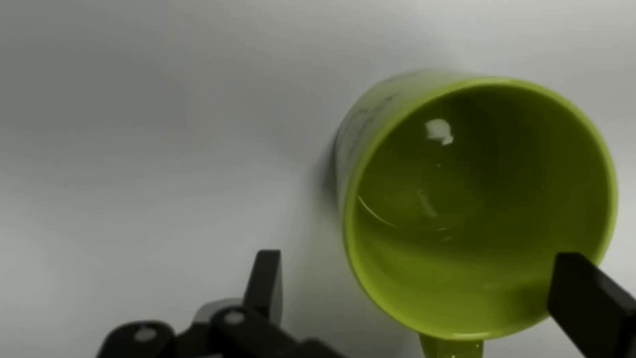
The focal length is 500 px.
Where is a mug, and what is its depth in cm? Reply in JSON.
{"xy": [475, 171], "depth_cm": 23.1}
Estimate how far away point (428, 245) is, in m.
0.224
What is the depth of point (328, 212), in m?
0.245
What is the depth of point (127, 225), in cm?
24.4
